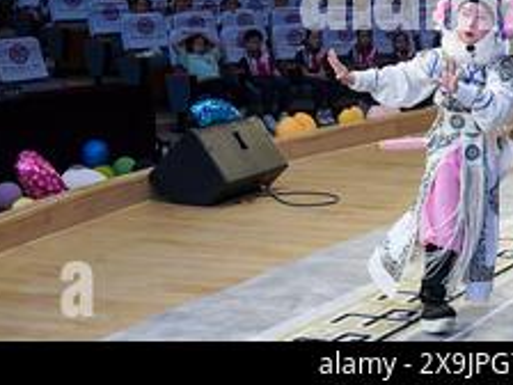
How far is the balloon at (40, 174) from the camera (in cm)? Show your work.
Opposite edges: (26, 149), (48, 197)
True size ~ 29.3 cm
Size in the image = sqrt((48 - 26)**2 + (197 - 149)**2) = 53 px
Focal length ~ 1280 px
Distance = focal length * true size / size in the image = 1280 * 29.3 / 53 = 707.6 cm
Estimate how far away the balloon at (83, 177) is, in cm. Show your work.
Opposite edges: (64, 185), (104, 174)
True size ~ 23.8 cm
Size in the image = sqrt((104 - 64)**2 + (185 - 174)**2) = 41 px
Distance = focal length * true size / size in the image = 1280 * 23.8 / 41 = 743.0 cm
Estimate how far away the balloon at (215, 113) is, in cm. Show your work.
Opposite edges: (188, 116), (237, 107)
True size ~ 28.3 cm
Size in the image = sqrt((237 - 188)**2 + (116 - 107)**2) = 50 px
Distance = focal length * true size / size in the image = 1280 * 28.3 / 50 = 724.5 cm
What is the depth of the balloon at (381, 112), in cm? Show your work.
Opposite edges: (367, 111), (399, 113)
True size ~ 23.7 cm
Size in the image = sqrt((399 - 367)**2 + (113 - 111)**2) = 32 px
Distance = focal length * true size / size in the image = 1280 * 23.7 / 32 = 948.0 cm
